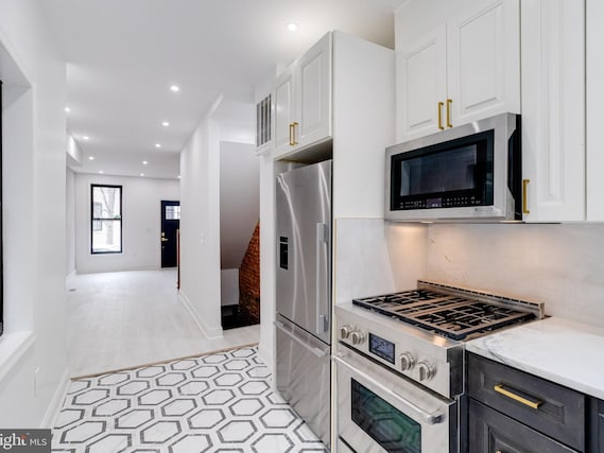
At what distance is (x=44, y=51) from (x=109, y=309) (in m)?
4.30

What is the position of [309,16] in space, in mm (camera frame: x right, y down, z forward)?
(52, -1384, 2211)

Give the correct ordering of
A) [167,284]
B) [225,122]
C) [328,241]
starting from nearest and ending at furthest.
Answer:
1. [328,241]
2. [225,122]
3. [167,284]

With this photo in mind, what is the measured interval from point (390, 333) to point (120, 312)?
16.5ft

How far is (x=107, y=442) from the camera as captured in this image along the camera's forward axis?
2113 millimetres

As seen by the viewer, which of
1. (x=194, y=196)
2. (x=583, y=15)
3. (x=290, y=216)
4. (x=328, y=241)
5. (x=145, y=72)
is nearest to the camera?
(x=583, y=15)

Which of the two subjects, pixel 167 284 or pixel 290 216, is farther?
pixel 167 284

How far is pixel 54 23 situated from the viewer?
236cm

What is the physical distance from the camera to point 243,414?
2407 millimetres

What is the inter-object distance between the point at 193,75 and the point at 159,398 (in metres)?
2.77

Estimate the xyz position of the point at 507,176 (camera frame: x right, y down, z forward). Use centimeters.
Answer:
(84, -20, 133)

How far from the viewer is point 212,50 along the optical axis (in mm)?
2659

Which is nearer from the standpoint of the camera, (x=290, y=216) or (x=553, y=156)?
(x=553, y=156)

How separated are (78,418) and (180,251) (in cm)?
415

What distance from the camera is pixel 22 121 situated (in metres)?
1.87

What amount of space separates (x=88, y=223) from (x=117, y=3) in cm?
845

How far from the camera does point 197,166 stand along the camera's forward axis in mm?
4817

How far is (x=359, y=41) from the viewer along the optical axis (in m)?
1.89

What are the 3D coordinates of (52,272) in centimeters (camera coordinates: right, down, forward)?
(-174, 32, 243)

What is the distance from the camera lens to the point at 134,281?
7937mm

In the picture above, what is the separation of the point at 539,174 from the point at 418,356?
885mm

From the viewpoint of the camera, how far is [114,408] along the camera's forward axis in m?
2.50

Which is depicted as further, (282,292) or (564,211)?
(282,292)
